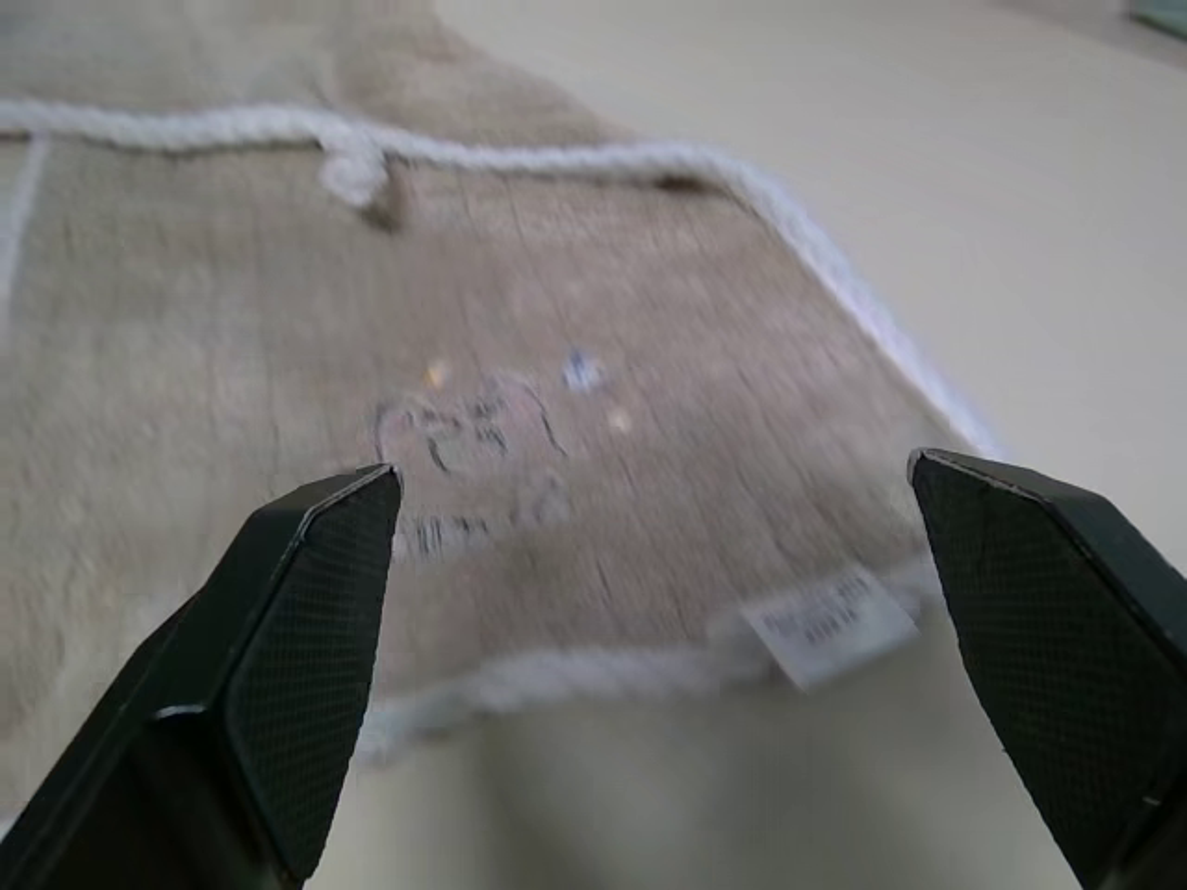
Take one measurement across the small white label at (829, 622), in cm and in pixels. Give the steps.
Real size ≈ 1.7 cm
Opposite edges: (813, 587), (851, 668)
Size in the image = sqrt((851 - 813)^2 + (668 - 587)^2) = 89 px
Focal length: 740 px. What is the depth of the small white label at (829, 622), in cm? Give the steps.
Depth = focal length * real size / size in the image = 740 * 1.7 / 89 = 14.1 cm
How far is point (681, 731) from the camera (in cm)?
12.5
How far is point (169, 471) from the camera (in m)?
0.153
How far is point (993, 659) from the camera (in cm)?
8.3
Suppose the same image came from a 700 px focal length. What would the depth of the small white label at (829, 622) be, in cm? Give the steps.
Depth = focal length * real size / size in the image = 700 * 1.7 / 89 = 13.4 cm
